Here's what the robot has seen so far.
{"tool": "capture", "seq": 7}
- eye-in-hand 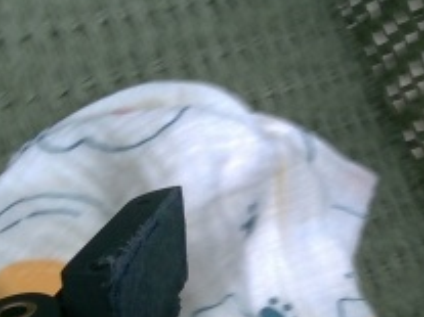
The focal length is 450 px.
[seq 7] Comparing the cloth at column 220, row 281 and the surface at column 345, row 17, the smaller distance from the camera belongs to the cloth at column 220, row 281.
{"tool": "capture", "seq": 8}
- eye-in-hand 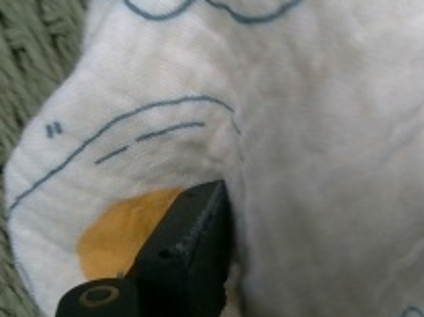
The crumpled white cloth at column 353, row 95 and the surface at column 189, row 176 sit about 4.0 cm from each other.
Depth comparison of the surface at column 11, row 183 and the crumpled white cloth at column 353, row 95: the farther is the surface at column 11, row 183.
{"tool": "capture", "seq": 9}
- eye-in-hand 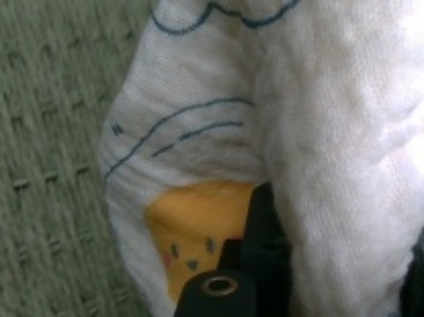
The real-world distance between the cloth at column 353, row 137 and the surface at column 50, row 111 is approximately 13.9 cm.
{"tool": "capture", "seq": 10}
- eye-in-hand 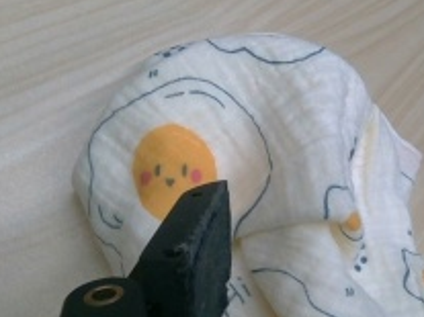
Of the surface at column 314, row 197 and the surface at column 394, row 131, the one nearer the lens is the surface at column 314, row 197.
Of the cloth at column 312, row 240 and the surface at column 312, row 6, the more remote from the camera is the surface at column 312, row 6.
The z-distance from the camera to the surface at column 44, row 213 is 17.0 cm.
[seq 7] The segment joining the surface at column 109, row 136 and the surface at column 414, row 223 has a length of 14.4 cm.
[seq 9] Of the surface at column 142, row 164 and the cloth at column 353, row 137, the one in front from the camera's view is the cloth at column 353, row 137.
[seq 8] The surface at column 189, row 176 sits 9.9 cm from the camera.
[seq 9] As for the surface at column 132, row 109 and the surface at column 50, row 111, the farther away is the surface at column 50, row 111.
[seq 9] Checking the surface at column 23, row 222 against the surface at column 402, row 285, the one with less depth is the surface at column 402, row 285.
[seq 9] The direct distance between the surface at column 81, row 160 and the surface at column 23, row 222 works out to 2.9 cm.
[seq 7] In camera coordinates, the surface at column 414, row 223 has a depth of 20.1 cm.
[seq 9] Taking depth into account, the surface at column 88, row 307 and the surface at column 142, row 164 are 8.9 cm apart.
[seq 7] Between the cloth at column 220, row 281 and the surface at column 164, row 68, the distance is 9.9 cm.
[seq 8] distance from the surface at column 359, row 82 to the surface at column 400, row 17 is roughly 1.3 cm
